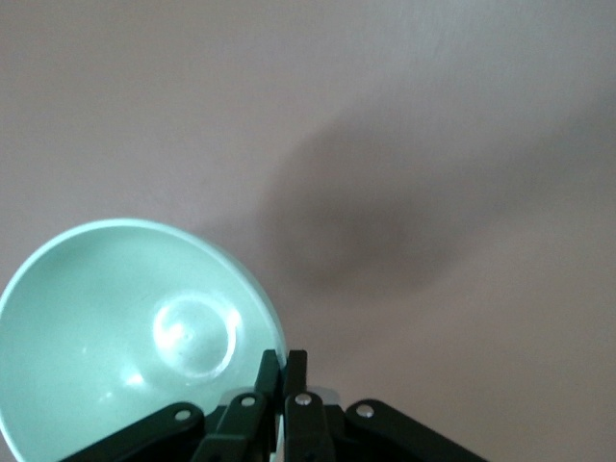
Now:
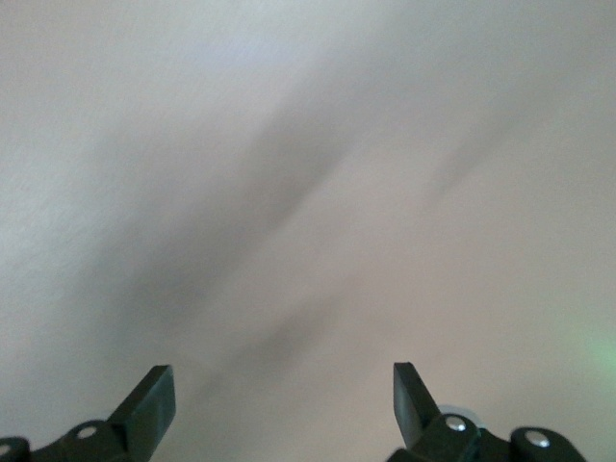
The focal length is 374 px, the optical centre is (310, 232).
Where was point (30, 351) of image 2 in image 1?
[211, 180]
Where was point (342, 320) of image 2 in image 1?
[479, 232]
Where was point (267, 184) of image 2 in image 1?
[446, 70]
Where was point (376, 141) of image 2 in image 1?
[565, 46]
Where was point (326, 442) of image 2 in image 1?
[425, 370]
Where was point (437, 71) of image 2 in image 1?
out of view
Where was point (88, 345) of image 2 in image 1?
[253, 187]
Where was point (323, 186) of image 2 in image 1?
[499, 83]
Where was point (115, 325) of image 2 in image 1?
[279, 176]
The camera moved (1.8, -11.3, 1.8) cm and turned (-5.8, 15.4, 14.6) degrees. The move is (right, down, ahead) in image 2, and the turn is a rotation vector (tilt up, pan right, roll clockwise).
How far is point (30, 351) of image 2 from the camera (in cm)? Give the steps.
In image 1: (211, 180)
Lens distortion: small
Without the rotation = (211, 180) rotated by (5.8, -15.4, -14.6) degrees = (73, 177)
Disparity in y = 177 − 351 = -174 px
Pixels from centre = 177 − 232 = -55 px
Depth = (focal length × move down − pixels from centre × move ahead) / disparity = (374 × (-11.3) − (-55) × 1.8) / (-174) = (-4226.2 − (-99)) / (-174) = -4127.2 / (-174) = 23.7 cm
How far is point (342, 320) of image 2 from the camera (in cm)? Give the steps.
In image 1: (479, 232)
Lens distortion: small
Without the rotation = (479, 232) rotated by (5.8, -15.4, -14.6) degrees = (361, 168)
Disparity in y = 168 − 320 = -152 px
Pixels from centre = 168 − 232 = -64 px
Depth = (focal length × move down − pixels from centre × move ahead) / disparity = (374 × (-11.3) − (-64) × 1.8) / (-152) = (-4226.2 − (-115.2)) / (-152) = -4111 / (-152) = 27.0 cm
